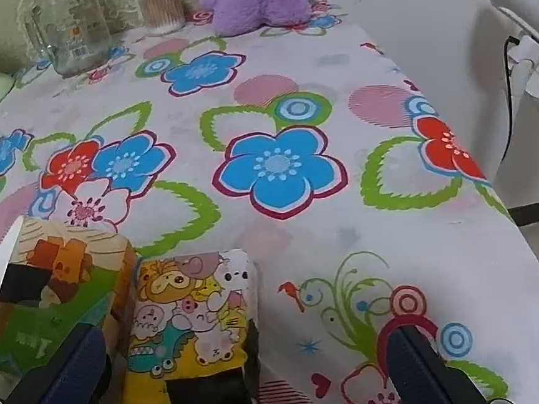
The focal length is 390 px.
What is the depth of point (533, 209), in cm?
93.1
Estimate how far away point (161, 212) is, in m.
0.22
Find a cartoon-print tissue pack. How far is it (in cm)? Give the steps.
Position in the image: (194, 339)
Edge pixels: (128, 342), (257, 342)
Size in pixels = 257 - 128 = 129 px
Real size ≈ 5.0 cm
Depth = focal length × real size / size in pixels = 390 × 5.0 / 129 = 15.1 cm
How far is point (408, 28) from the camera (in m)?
0.54
